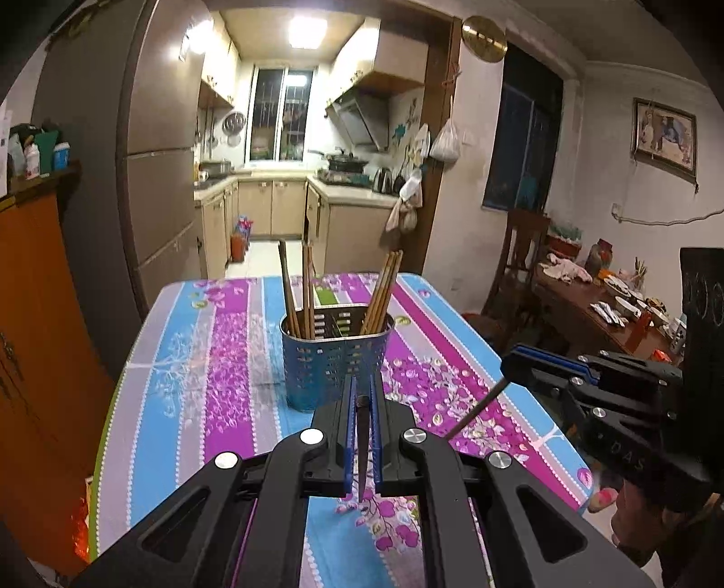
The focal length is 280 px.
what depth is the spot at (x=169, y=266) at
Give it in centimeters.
Depth: 88.2 cm.

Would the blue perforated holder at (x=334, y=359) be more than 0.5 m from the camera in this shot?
nope

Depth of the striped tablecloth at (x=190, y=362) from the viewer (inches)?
Around 17.2 in.

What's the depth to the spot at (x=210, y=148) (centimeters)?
About 259.4 cm.

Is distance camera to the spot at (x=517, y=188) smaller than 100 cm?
nope

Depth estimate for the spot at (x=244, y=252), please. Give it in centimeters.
Approximately 262.7 cm.

